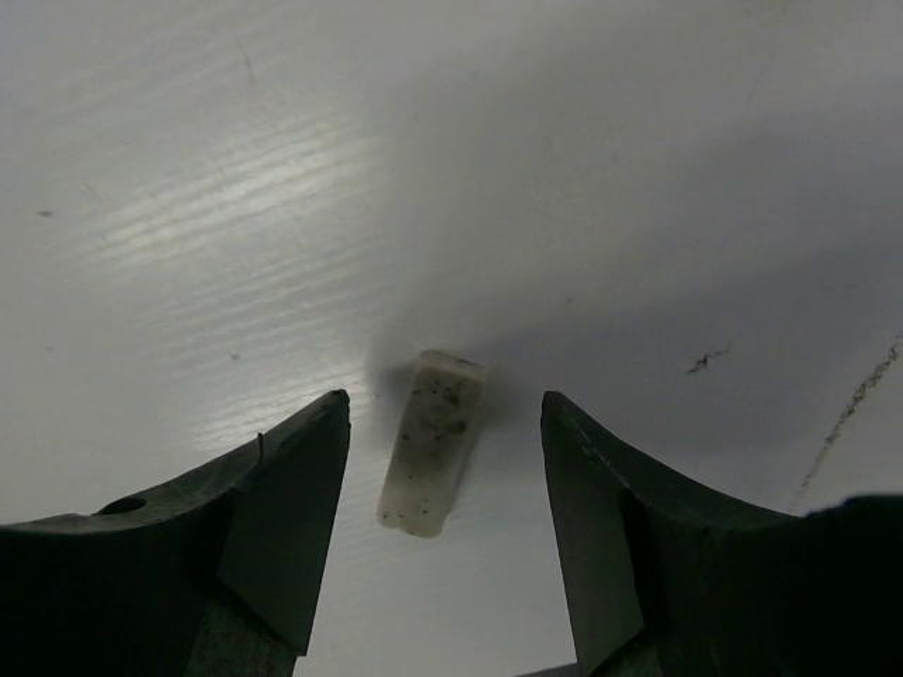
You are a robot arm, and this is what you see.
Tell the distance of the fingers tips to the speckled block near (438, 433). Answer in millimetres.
12
